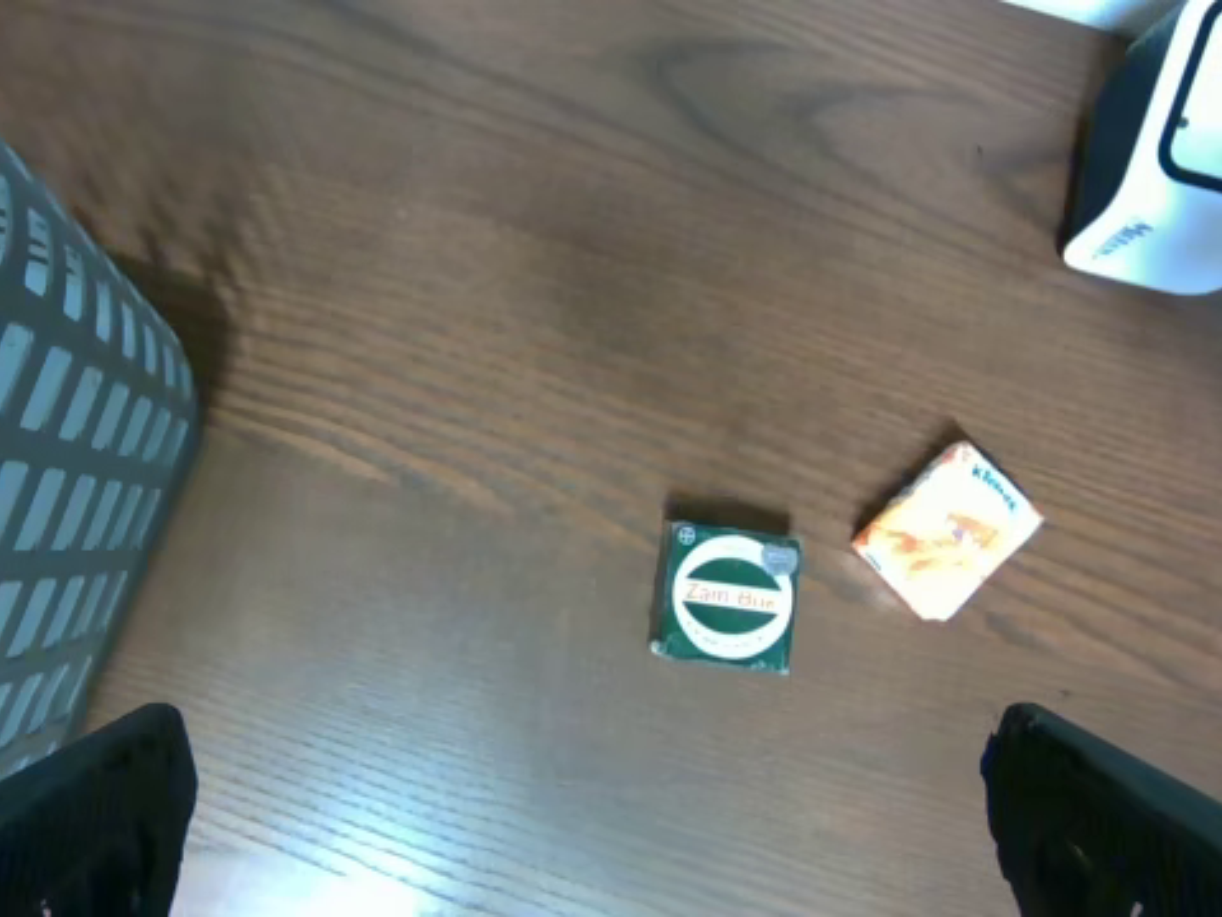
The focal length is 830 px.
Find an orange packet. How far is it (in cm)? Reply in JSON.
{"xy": [945, 531], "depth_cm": 39.3}
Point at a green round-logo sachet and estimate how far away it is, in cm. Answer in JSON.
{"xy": [731, 594], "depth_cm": 38.4}
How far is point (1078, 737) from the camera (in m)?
0.08
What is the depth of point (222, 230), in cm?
42.3
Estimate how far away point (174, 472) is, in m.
0.37
